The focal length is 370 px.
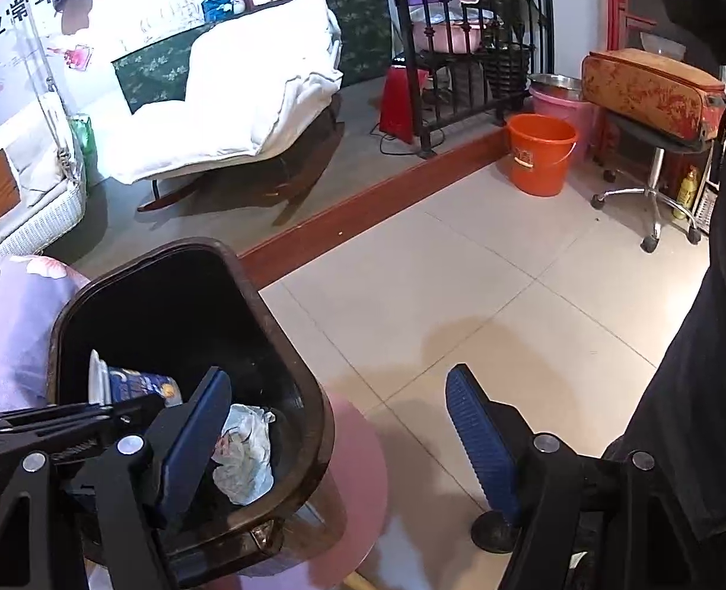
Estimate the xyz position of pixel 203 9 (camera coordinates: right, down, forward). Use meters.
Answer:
(-1.055, -1.943, 1.739)

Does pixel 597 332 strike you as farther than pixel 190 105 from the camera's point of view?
No

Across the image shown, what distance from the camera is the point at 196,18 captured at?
1.78 meters

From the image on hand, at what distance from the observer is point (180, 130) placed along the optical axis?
104.5 cm

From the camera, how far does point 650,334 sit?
2.669 feet

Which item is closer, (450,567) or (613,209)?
(450,567)

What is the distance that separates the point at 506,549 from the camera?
52.6 centimetres

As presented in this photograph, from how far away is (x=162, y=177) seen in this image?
1090 millimetres

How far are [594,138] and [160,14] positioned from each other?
272.5cm

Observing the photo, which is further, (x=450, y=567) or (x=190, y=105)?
(x=190, y=105)

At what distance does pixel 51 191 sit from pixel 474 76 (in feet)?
6.13

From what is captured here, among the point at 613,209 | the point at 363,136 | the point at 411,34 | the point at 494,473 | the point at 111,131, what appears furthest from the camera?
the point at 111,131

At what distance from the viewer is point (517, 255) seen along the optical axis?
1115 millimetres

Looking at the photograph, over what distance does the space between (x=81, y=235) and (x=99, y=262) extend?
1.451 feet

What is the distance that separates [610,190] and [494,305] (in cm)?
88.0

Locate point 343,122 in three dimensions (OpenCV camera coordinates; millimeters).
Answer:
(-90, -888, 1739)

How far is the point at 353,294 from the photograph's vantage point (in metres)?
1.10

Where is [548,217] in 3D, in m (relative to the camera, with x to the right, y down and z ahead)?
(0.699, -0.279, 1.221)

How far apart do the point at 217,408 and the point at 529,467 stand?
9.0 centimetres

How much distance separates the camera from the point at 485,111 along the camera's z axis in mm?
1428

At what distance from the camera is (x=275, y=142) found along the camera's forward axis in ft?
3.21

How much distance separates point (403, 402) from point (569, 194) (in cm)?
111.2

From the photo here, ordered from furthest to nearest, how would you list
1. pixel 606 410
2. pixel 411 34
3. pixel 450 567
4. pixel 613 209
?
1. pixel 613 209
2. pixel 411 34
3. pixel 606 410
4. pixel 450 567
